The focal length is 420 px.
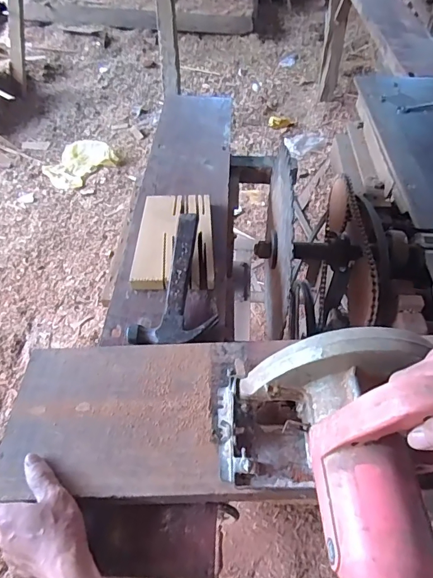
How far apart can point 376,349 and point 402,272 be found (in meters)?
0.441

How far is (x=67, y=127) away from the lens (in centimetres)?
258.8

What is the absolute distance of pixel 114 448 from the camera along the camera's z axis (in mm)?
485

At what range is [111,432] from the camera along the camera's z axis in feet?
1.628

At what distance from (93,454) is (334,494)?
0.269 m

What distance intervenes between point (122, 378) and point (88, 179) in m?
1.894

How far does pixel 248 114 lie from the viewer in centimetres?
273.7

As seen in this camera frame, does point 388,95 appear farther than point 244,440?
Yes

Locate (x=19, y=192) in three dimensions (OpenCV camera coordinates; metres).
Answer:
(-1.037, -0.509, 2.161)

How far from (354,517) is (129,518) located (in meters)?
0.248

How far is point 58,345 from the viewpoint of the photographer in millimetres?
1545

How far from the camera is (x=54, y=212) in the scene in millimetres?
2031

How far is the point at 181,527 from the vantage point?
46.5cm

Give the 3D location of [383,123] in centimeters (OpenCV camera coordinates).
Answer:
(43.1, -42.8, 108.3)

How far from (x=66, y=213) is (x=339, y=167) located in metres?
1.395

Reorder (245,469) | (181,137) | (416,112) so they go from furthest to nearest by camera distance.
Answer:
(416,112), (181,137), (245,469)

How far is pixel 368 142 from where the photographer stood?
43.38 inches

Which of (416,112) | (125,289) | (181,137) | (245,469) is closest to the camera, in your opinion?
(245,469)

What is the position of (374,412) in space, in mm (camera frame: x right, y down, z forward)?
(135, 105, 360)

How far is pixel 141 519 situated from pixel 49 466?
4.69 inches

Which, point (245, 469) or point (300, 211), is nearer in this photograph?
point (245, 469)

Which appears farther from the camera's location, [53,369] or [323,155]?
[323,155]

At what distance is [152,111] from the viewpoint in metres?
2.692
